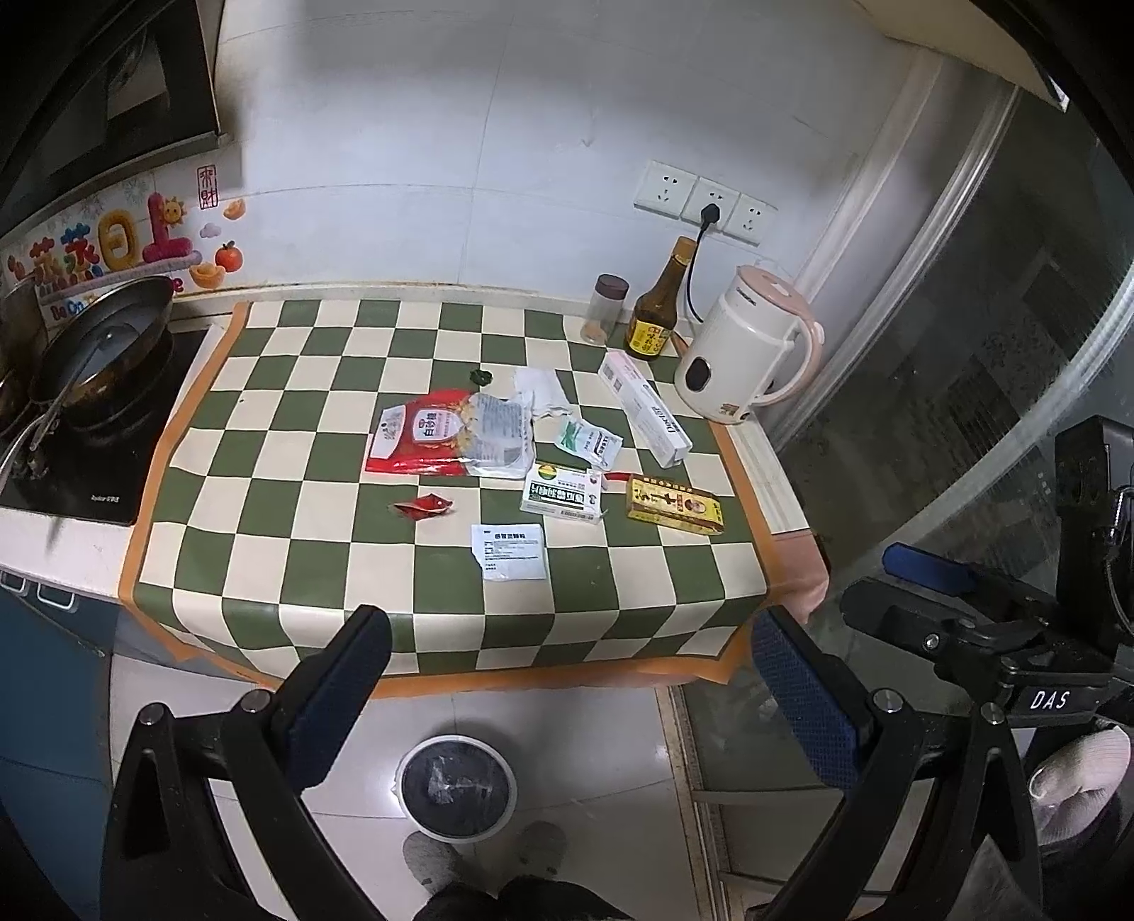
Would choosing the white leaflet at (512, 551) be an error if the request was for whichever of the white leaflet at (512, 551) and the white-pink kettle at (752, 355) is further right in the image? yes
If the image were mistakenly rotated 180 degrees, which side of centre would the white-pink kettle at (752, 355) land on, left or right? left
